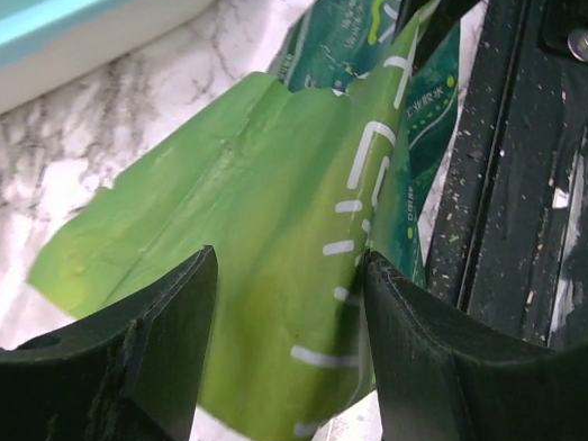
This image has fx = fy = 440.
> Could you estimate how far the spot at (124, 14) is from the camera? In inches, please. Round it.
approximately 10 inches
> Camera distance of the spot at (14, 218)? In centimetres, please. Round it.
approximately 30 centimetres
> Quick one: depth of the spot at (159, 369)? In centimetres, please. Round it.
approximately 9 centimetres
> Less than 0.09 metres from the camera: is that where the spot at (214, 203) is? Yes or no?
no
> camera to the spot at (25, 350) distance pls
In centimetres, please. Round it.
approximately 7 centimetres
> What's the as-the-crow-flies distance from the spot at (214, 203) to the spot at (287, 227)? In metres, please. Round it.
approximately 0.04 metres
